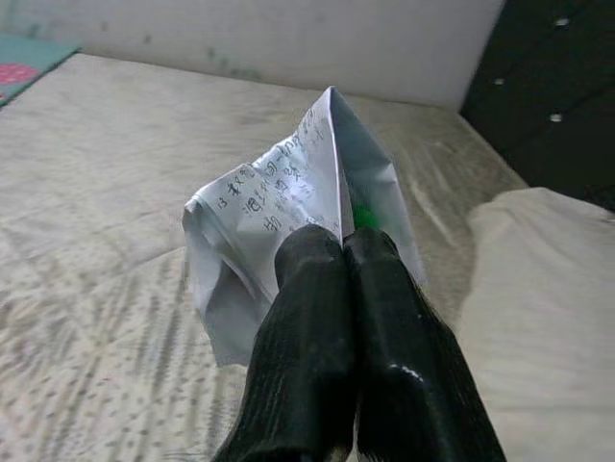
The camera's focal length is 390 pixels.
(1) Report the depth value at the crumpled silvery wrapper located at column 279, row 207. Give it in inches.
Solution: 5.1 inches
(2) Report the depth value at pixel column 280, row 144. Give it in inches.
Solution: 5.7 inches
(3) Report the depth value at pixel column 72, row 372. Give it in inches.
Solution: 16.3 inches
